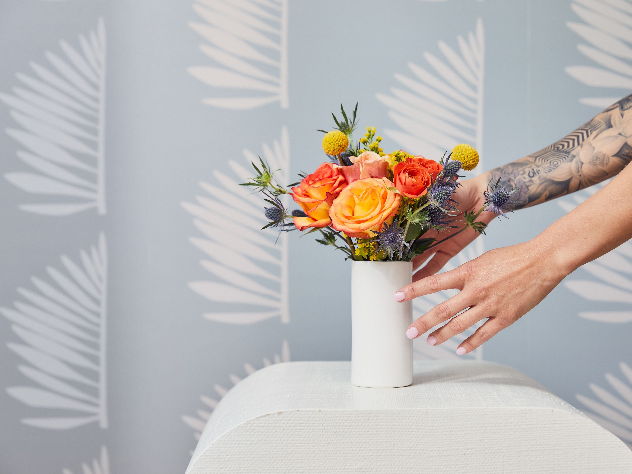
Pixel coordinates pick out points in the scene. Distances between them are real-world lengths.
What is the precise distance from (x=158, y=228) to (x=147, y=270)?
0.41ft

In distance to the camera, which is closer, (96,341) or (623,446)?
(623,446)

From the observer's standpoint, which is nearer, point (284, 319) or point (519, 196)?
point (519, 196)

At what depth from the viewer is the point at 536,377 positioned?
132 cm

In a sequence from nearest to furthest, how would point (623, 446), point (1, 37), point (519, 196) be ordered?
point (623, 446) → point (519, 196) → point (1, 37)

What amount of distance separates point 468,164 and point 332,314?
716 mm

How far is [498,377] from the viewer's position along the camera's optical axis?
2.65 feet

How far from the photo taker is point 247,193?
1.31m

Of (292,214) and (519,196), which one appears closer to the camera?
(292,214)

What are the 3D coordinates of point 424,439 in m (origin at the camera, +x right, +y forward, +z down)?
(0.15, 0.62, 0.28)

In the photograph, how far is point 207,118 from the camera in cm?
130

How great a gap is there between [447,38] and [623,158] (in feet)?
2.07

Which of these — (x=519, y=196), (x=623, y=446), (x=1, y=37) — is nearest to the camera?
(x=623, y=446)

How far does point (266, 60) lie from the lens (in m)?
1.30

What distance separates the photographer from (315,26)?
1.31 metres

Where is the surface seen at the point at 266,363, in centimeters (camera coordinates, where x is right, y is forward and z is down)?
(-14, 131, 37)

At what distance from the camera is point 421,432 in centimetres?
62

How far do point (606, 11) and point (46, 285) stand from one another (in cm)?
182

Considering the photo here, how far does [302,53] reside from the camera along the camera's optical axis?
51.4 inches

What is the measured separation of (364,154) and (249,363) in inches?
32.4

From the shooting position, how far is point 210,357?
1306 mm

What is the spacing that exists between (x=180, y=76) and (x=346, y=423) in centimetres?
108

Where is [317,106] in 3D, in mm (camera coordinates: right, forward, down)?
(6, 1308, -380)
